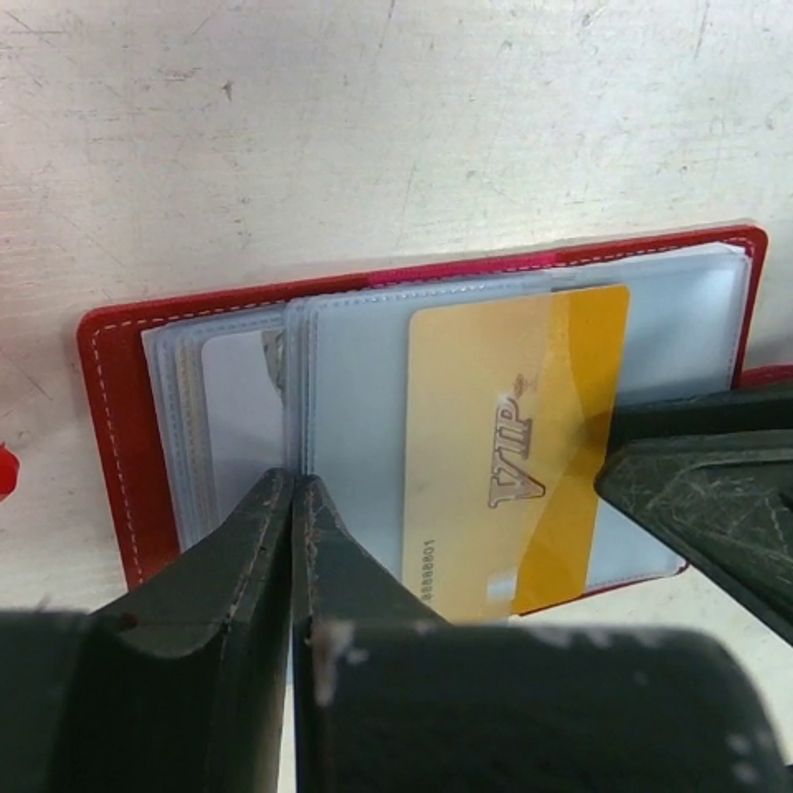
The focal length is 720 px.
**Gripper needs to line up with the open holder at [108, 413]. Right or left?**
left

**From the camera's viewpoint, is the gold card at [512, 446] to the left of the gripper?**
no

